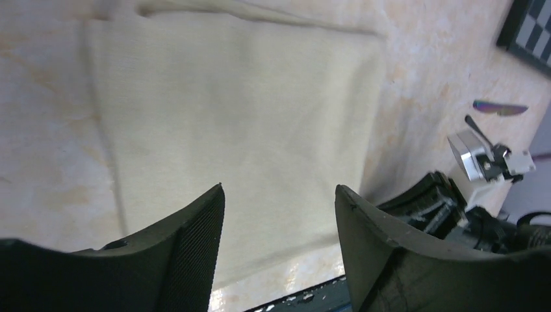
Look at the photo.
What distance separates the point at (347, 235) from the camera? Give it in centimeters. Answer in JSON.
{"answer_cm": 12.1}
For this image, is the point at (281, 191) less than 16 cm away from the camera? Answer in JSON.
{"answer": false}
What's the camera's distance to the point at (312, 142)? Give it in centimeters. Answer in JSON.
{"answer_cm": 28.7}
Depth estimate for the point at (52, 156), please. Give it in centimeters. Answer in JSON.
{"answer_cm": 17.6}
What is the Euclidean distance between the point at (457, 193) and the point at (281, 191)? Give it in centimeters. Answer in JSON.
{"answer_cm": 18.9}
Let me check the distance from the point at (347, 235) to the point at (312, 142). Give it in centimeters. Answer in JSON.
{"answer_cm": 17.3}
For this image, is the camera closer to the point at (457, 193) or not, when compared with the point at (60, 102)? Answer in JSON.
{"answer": false}
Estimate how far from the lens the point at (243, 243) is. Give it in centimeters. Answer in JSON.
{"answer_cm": 28.8}
